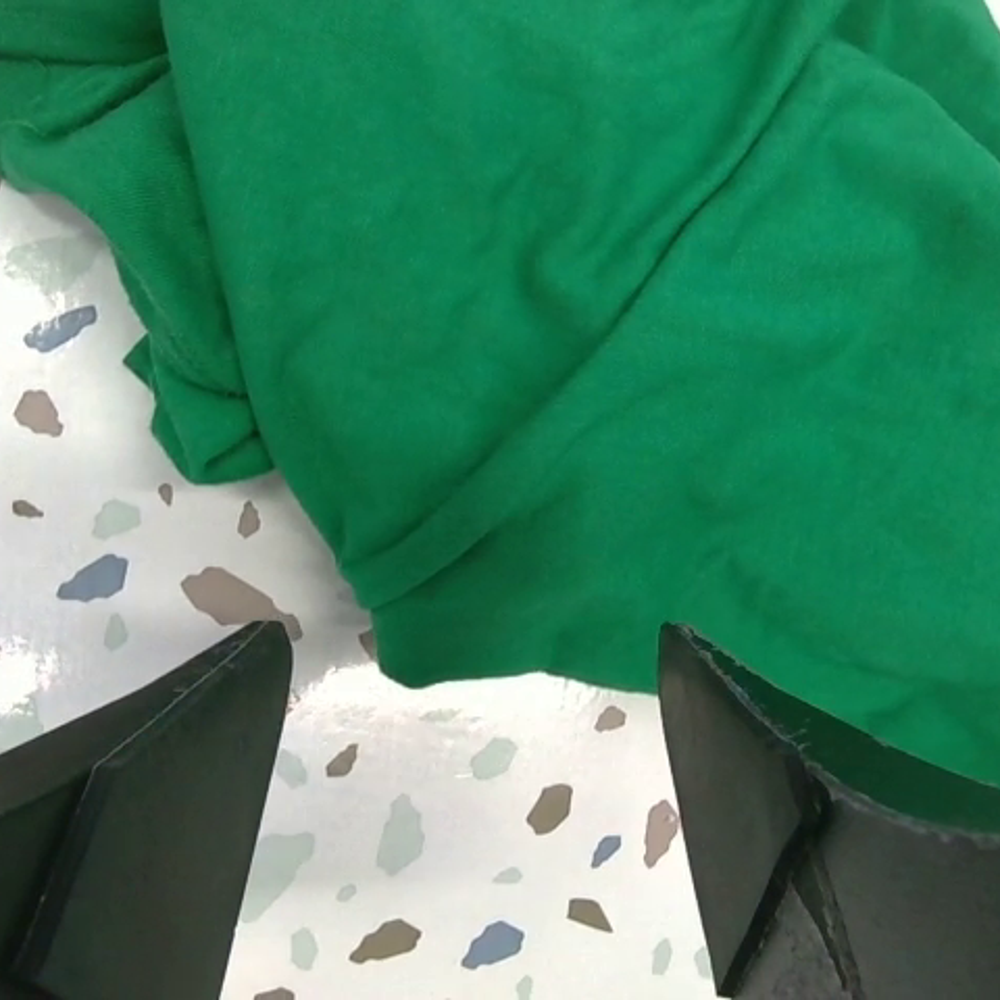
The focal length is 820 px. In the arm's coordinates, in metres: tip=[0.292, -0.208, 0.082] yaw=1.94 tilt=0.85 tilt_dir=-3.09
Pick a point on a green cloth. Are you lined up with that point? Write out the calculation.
Green cloth: at (623, 317)
Spot straight below the gripper: (423, 610)
Gap right in the image ≈ 0.040 m
Gap up in the image ≈ 0.064 m
Image right, in the arm's axes = (cos(yaw), sin(yaw)) = (cos(1.94), sin(1.94)) = (-0.361, 0.933)
Image up, in the arm's axes = (-sin(yaw), cos(yaw)) = (-0.933, -0.361)
Move = gap right · image right + gap up · image up = 0.040 · (-0.361, 0.933) + 0.064 · (-0.933, -0.361) = (-0.074, 0.014) m
Target = tip + move = (0.292, -0.208) + (-0.074, 0.014) = (0.218, -0.194) m
Length of the move = √((-0.074)² + 0.014²) = 0.075 m
Lined up (within 0.02 m)? 0.075 ≥ 0.02, so no
